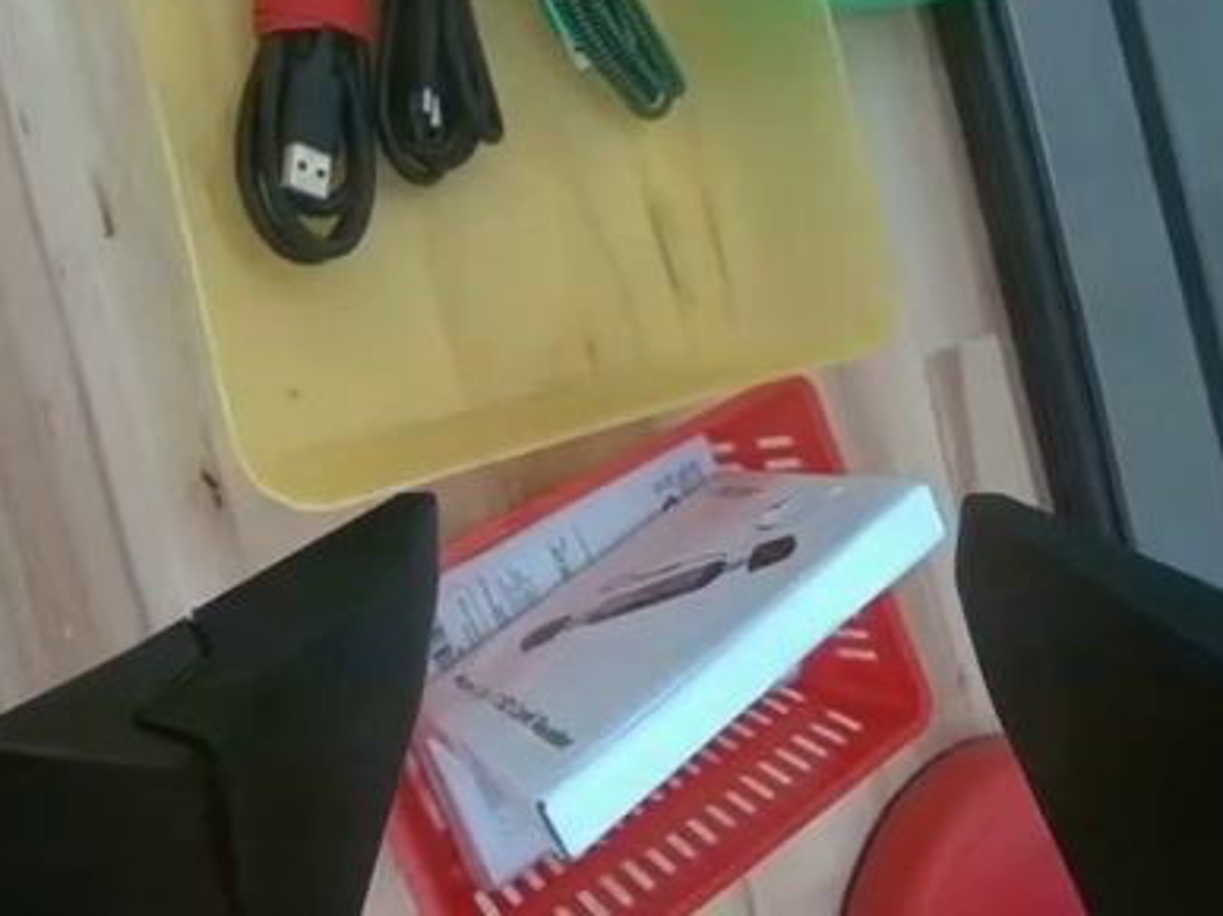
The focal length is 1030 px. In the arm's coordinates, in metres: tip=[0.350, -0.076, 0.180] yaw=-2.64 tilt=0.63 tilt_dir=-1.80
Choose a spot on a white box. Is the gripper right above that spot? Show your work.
White box: pixel (693, 608)
Going straight down, the gripper lands at: (339, 483)
Offset right in the picture ≈ 0.067 m
Offset up in the picture ≈ -0.028 m
Picture right, in the arm's axes = (cos(yaw), sin(yaw)) = (cos(-2.64), sin(-2.64)) = (-0.877, -0.481)
Picture up, in the arm's axes = (-sin(yaw), cos(yaw)) = (0.481, -0.877)
Move = offset right × picture right + offset up × picture up = 0.067 × (-0.877, -0.481) + (-0.028) × (0.481, -0.877) = (-0.072, -0.008) m
New position = tip + move = (0.350, -0.076) + (-0.072, -0.008) = (0.278, -0.084) m
Distance to move = √((-0.072)² + (-0.008)²) = 0.072 m
Lined up (within 0.02 m)? 0.072 ≥ 0.02, so no
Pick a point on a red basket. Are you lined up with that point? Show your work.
Red basket: pixel (760, 747)
Going straight down, the gripper lands at: (339, 483)
Offset right in the picture ≈ 0.121 m
Offset up in the picture ≈ -0.079 m
Picture right, in the arm's axes = (cos(yaw), sin(yaw)) = (cos(-2.64), sin(-2.64)) = (-0.877, -0.481)
Picture up, in the arm's axes = (-sin(yaw), cos(yaw)) = (0.481, -0.877)
Move = offset right × picture right + offset up × picture up = 0.121 × (-0.877, -0.481) + (-0.079) × (0.481, -0.877) = (-0.144, 0.011) m
New position = tip + move = (0.350, -0.076) + (-0.144, 0.011) = (0.206, -0.065) m
Distance to move = √((-0.144)² + 0.011²) = 0.144 m
Lined up (within 0.02 m)? 0.144 ≥ 0.02, so no
